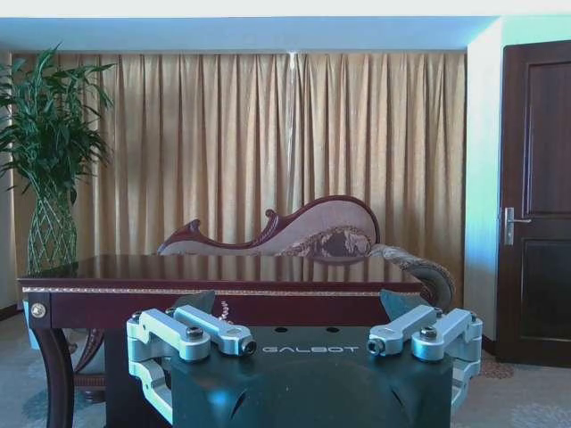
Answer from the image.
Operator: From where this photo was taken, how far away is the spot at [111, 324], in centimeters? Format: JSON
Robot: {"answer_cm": 101.6}
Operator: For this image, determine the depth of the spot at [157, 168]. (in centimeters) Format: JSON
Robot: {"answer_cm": 316.2}
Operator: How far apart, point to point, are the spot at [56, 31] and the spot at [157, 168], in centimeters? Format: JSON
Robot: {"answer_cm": 123.0}
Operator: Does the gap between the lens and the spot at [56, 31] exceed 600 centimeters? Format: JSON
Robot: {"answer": false}
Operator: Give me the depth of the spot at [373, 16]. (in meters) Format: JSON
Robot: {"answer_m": 2.295}
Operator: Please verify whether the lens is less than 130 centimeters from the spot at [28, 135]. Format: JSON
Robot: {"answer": false}
